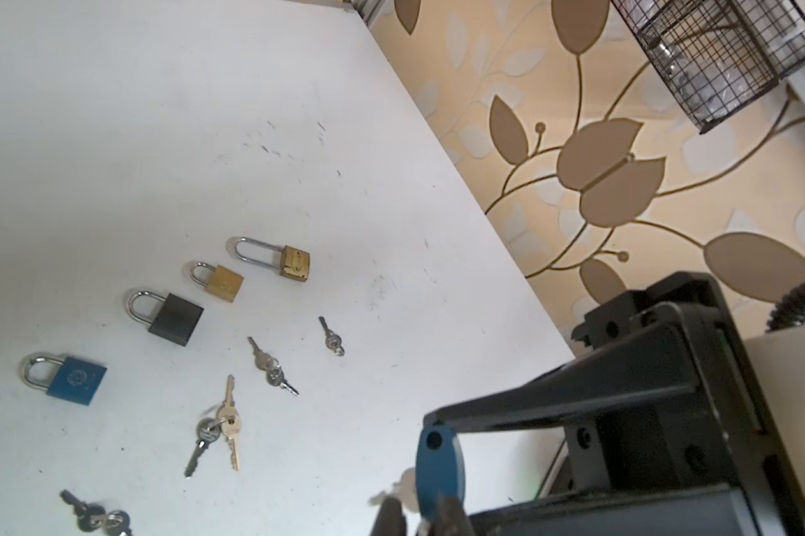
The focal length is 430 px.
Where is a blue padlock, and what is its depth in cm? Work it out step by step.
Pixel: (439, 455)
Edge pixels: (415, 473), (464, 473)
Size in the image = 464 - 415 = 49 px
Real size ~ 1.3 cm
Distance = focal length * real size / size in the image = 430 * 1.3 / 49 = 11.4 cm
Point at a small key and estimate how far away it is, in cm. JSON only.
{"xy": [333, 340], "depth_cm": 42.4}
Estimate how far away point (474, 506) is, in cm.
44.7
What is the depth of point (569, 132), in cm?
65.9
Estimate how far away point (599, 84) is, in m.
0.616
